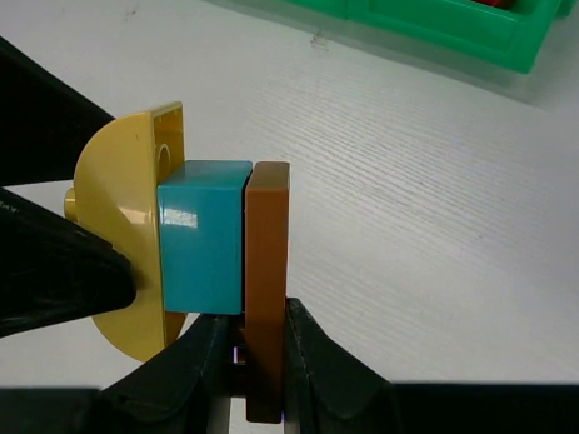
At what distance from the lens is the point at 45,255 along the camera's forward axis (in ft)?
0.320

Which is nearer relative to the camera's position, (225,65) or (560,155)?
(560,155)

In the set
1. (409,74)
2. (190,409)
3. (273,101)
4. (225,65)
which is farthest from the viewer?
(225,65)

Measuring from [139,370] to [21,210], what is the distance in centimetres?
3.9

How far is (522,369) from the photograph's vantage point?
10.62 inches

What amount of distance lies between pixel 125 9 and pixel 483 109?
0.331 metres

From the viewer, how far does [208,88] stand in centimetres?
39.6

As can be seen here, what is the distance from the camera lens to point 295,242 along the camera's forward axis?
1.099 ft

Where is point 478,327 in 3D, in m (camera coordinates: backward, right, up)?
(-0.282, 0.106, -0.062)

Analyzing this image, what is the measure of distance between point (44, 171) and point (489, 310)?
24.0cm

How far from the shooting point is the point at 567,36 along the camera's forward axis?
0.309 metres

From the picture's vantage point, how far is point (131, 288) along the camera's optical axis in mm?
110

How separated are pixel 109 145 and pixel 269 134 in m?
0.264

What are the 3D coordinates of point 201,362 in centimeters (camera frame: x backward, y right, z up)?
(-9.0, -1.6, -2.7)

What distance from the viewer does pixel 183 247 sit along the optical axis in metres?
0.111

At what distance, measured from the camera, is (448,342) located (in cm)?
28.6

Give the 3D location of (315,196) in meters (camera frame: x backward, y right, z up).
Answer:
(-0.339, 0.017, 0.013)

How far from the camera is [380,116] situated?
0.337m

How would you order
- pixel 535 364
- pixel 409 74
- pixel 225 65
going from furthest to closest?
pixel 225 65, pixel 409 74, pixel 535 364

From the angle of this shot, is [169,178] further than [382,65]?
No

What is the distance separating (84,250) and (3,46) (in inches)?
3.50

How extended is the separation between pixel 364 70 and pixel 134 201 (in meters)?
0.275

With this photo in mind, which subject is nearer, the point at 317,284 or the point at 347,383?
the point at 347,383
